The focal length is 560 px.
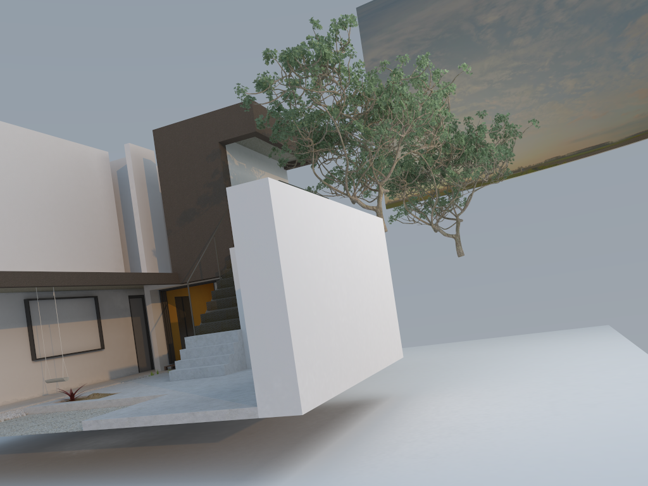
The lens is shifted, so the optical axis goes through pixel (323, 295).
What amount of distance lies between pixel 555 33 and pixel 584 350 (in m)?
13.4

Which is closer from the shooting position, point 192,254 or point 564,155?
point 192,254

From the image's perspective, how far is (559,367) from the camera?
32.4ft

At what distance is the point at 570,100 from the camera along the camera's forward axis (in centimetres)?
1946

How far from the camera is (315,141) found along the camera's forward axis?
37.9 feet

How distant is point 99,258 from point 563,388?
10.8 meters

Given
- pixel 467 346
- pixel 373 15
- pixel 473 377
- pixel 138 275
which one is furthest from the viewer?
pixel 373 15

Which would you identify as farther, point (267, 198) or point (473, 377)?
point (473, 377)

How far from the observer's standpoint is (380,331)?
834 centimetres

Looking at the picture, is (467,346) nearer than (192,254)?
No

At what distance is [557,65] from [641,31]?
109 inches

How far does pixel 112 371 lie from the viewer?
1356cm

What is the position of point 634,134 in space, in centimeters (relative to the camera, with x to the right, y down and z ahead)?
(1001, -521, 1802)

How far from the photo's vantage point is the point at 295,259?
5839mm

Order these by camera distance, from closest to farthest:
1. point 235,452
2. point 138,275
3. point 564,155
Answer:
point 235,452, point 138,275, point 564,155

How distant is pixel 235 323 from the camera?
10.5 metres

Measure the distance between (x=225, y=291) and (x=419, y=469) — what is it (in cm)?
703

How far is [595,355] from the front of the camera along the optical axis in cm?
1073

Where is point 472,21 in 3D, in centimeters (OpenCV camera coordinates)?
(574, -1061, 2159)

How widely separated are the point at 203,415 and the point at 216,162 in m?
8.28

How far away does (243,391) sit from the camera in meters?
7.03

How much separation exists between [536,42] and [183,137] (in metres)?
14.1

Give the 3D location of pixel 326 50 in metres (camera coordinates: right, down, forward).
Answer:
(0.03, -3.80, 8.65)
